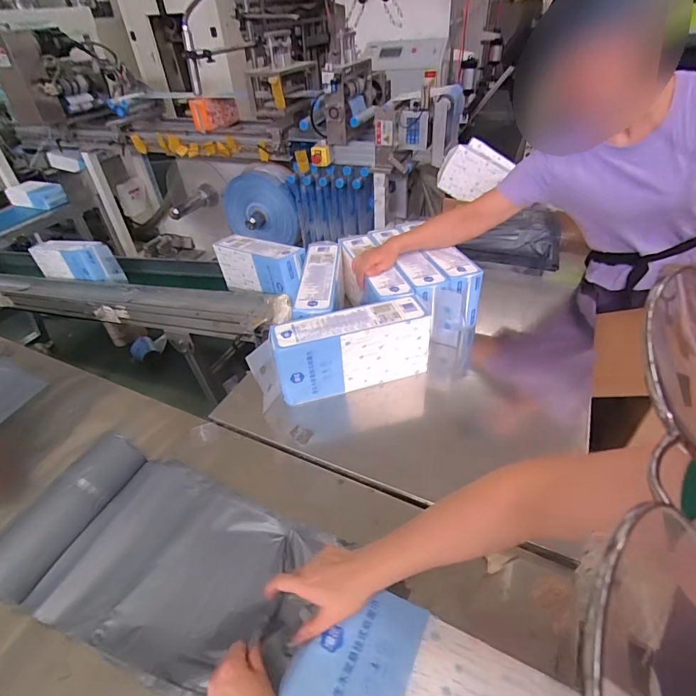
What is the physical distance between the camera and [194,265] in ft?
4.401

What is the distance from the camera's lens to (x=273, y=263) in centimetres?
103.0

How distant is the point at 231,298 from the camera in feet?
3.651

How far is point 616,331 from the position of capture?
3.284ft

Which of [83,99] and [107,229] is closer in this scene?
[83,99]

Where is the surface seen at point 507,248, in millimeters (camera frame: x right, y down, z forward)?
(494, -307, 1277)

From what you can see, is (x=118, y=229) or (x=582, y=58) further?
(x=118, y=229)

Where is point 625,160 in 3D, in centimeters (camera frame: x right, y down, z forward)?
(58.2, -39.4, 86.4)

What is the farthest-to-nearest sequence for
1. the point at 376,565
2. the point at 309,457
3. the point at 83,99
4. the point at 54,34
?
the point at 83,99 > the point at 54,34 > the point at 309,457 > the point at 376,565

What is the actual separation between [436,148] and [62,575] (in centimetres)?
169.8

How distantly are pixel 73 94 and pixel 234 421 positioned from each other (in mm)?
1662

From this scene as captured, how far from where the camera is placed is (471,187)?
145.9 centimetres

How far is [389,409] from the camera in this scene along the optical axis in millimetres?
959

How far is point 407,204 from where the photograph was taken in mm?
2060

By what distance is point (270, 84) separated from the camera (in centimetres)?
148.7

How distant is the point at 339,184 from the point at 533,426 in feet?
4.176

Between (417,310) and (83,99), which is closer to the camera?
(417,310)

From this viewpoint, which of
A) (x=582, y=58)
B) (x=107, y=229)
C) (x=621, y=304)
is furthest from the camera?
(x=107, y=229)

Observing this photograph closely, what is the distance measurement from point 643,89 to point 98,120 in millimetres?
1956

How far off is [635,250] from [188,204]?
183.9 cm

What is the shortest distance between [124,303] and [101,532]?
768mm

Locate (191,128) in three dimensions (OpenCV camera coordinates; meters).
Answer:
(-0.639, -0.897, 1.681)

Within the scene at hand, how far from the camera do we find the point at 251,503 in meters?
0.703
